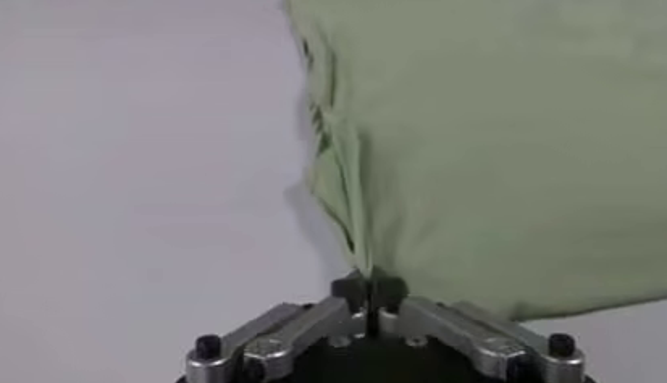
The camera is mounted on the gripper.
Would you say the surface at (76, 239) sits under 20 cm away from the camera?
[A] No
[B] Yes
A
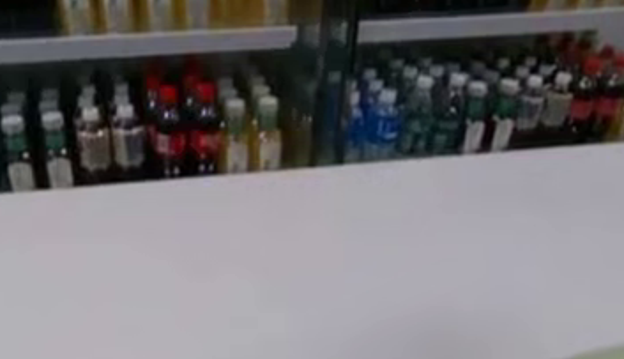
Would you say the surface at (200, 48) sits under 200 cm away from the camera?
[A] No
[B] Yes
B
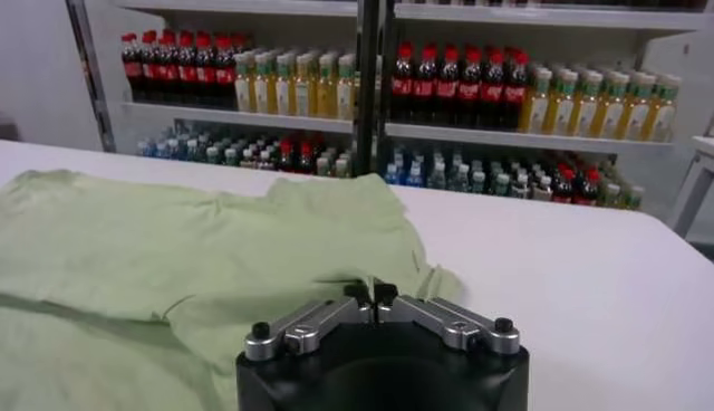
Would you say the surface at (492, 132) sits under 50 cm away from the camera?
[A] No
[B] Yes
A
